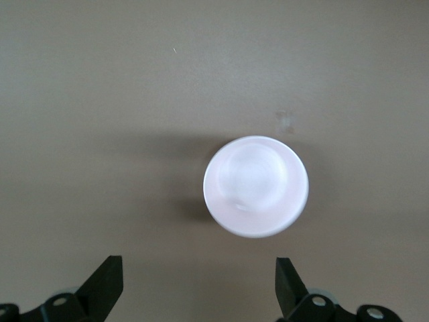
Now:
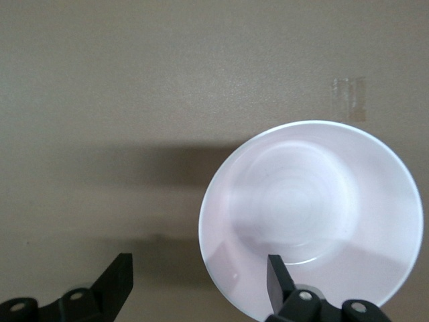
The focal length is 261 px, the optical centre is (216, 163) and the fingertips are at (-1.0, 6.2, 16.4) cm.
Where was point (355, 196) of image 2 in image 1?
[285, 173]
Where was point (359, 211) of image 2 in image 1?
[287, 181]
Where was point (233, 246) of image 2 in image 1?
[220, 197]
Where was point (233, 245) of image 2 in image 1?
[220, 197]
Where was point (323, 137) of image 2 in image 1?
[269, 143]
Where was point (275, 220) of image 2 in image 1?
[243, 184]
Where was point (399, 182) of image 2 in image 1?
[300, 170]
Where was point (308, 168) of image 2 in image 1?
[262, 157]
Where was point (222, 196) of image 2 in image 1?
[215, 170]
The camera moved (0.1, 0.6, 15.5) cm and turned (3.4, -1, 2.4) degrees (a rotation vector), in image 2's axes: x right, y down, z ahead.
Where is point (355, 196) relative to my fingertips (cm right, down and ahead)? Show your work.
Match in image 1: (285, 173)
Lens distortion: small
With the camera's turn undone = (285, 173) rotated by (-3.4, 1, -2.4) degrees = (291, 186)
Shift in x = 291 - 355 = -64 px
Pixels from centre = 291 - 216 = 75 px
Depth = (focal length * move right - pixels from centre * move ahead) / shift = (261 * 0.1 - 75 * 15.5) / (-64) = (26.1 - 1162.5) / (-64) = -1136.4 / (-64) = 17.8 cm
Right of the camera = (x - centre x) * depth / focal length = (355 - 216) * 17.8 / 261 = 9.5 cm
Down from the camera = (y - centre y) * depth / focal length = (196 - 163) * 17.8 / 261 = 2.3 cm
Offset = (right, down, depth) - fingertips = (9.5, 2.3, 17.8) - (-1.0, 6.2, 16.4) = (10.5, -3.9, 1.4) cm
Is that point where the fingertips would close? no
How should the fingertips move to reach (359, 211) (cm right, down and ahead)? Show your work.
Match in image 1: (287, 181)
Lens distortion: small
With the camera's turn undone = (287, 181) rotated by (-3.4, 1, -2.4) degrees = (293, 194)
Shift in x = 293 - 359 = -66 px
Pixels from centre = 293 - 216 = 77 px
Depth = (focal length * move right - pixels from centre * move ahead) / shift = (261 * 0.1 - 77 * 15.5) / (-66) = (26.1 - 1193.5) / (-66) = -1167.4 / (-66) = 17.7 cm
Right of the camera ~ 9.9 cm
Down from the camera ~ 3.3 cm
Offset = (right, down, depth) - fingertips = (9.9, 3.3, 17.7) - (-1.0, 6.2, 16.4) = (10.9, -2.9, 1.3) cm
Is that point where the fingertips would close? no
